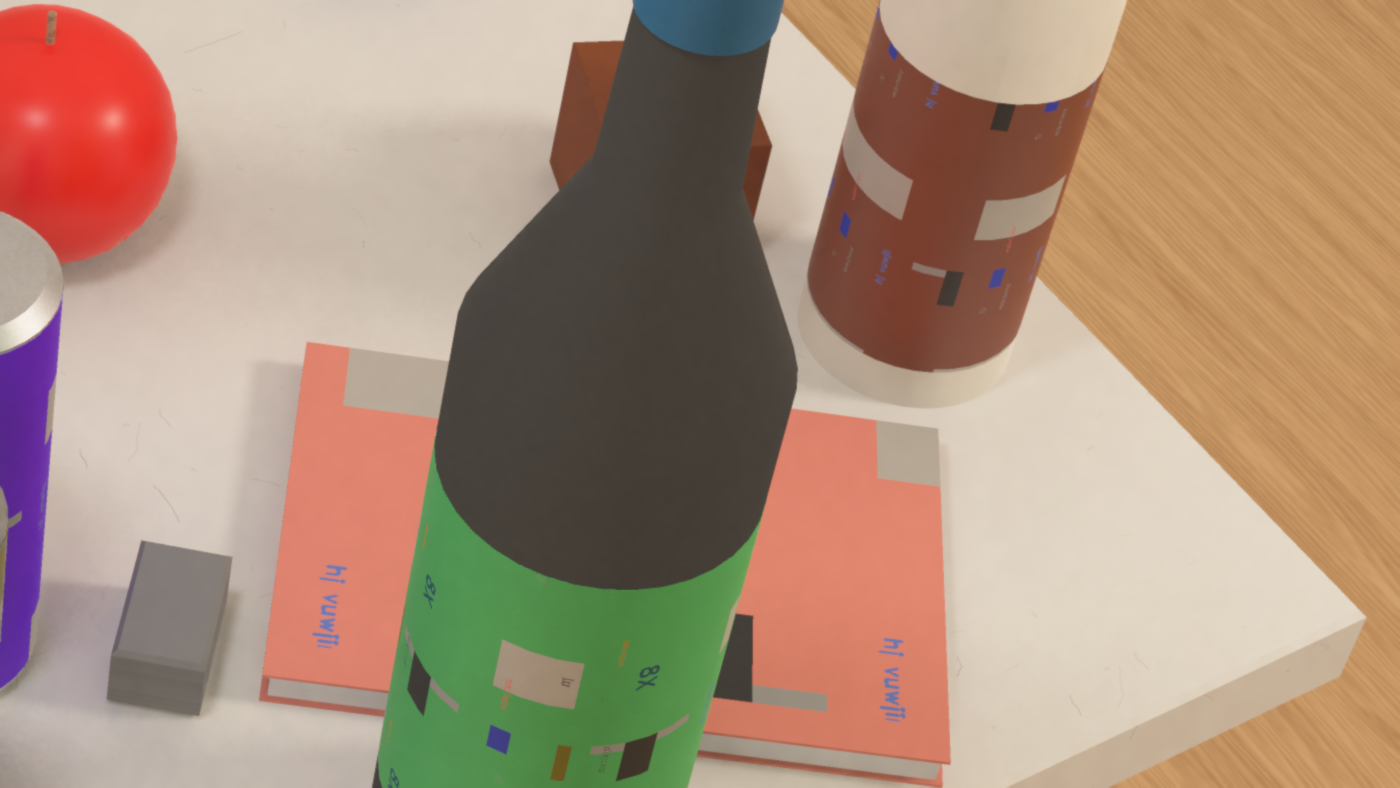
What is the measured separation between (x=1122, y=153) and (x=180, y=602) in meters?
1.466

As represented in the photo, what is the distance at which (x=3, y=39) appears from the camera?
1039mm

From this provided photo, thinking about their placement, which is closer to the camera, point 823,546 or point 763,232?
point 823,546

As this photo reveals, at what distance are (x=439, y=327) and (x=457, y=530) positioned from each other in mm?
259

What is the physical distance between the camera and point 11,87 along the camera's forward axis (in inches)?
40.50

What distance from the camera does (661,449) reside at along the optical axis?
2.611 ft

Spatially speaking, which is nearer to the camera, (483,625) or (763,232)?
(483,625)

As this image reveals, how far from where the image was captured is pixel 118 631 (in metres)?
0.960

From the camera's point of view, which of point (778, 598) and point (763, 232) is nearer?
point (778, 598)

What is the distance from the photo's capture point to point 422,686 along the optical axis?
872 mm

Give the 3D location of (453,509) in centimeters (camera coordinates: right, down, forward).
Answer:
(-5.4, 2.5, 83.1)

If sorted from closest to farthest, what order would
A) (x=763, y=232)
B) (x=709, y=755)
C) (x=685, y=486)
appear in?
1. (x=685, y=486)
2. (x=709, y=755)
3. (x=763, y=232)

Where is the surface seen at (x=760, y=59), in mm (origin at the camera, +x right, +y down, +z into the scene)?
(12, -67, 755)

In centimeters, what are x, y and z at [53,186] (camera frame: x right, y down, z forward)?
(-17.7, -5.7, 103.1)

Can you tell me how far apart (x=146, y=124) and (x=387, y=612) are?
0.159 metres

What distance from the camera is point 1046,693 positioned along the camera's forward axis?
40.44 inches

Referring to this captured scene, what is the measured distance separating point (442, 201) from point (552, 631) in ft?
1.028

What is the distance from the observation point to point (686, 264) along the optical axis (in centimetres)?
78.1

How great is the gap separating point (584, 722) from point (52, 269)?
6.55 inches

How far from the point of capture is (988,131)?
3.350ft

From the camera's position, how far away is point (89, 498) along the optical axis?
3.334 ft

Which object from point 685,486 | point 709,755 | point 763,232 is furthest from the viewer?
point 763,232

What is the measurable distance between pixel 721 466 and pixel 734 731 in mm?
194
